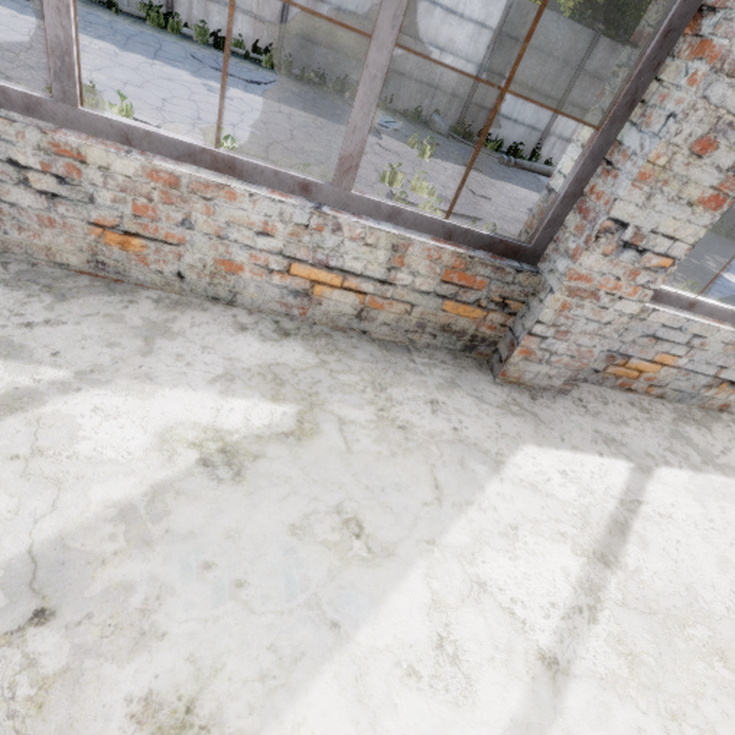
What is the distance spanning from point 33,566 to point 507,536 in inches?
74.1

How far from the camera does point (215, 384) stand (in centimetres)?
227

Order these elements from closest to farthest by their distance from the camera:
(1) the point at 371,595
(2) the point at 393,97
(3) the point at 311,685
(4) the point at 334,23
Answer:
(3) the point at 311,685 < (1) the point at 371,595 < (4) the point at 334,23 < (2) the point at 393,97

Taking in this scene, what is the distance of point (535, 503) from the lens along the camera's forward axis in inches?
93.5

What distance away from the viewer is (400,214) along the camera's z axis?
105 inches

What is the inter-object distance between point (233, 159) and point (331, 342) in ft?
3.60

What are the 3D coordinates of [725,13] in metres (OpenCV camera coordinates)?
(1.49, -1.46, 2.05)

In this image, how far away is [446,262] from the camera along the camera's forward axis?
275 centimetres

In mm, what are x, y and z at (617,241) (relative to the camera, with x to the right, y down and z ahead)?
(1338, -661, 2549)

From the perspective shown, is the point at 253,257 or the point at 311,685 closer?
the point at 311,685

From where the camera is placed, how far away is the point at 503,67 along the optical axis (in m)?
15.3

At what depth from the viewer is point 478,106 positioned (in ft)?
52.1

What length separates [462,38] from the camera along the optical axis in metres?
14.7

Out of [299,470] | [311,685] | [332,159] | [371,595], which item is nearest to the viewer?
[311,685]

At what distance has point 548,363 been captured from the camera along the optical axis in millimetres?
3081

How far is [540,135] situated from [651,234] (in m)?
16.5

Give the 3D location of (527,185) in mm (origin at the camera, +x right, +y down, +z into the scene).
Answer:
(4629, -5194, 13858)

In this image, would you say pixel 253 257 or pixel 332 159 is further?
pixel 332 159

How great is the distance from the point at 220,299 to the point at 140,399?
2.95 feet

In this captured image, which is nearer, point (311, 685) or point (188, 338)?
point (311, 685)

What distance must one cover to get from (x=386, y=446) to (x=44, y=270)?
6.71 ft

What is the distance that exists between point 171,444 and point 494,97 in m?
17.2

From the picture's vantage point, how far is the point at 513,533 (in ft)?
7.12
